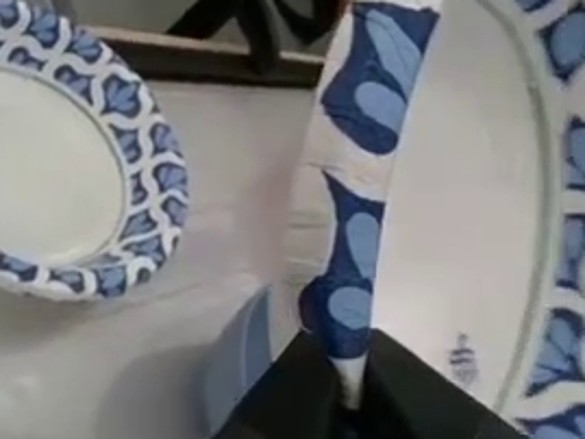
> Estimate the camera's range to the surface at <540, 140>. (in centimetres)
20
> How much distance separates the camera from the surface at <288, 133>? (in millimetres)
699
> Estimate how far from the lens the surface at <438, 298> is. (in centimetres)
18
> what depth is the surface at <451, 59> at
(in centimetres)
17
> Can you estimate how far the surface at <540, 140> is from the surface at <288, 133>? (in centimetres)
51
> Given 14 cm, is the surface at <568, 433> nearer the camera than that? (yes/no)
No.
